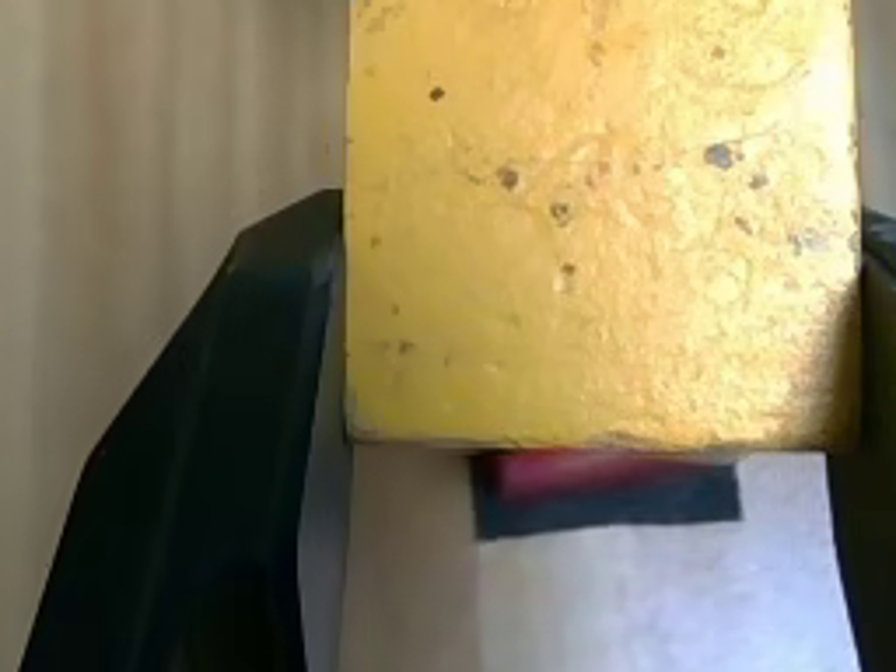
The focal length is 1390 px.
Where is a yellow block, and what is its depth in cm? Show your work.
Location: (603, 201)
Endpoints: (348, 204), (859, 204)
Size in pixels = 859 - 348 = 511 px
True size: about 4.0 cm
Depth = focal length * true size / size in pixels = 1390 * 4.0 / 511 = 10.9 cm
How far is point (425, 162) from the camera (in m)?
0.11
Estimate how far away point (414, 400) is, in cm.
10.6
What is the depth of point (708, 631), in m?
0.25
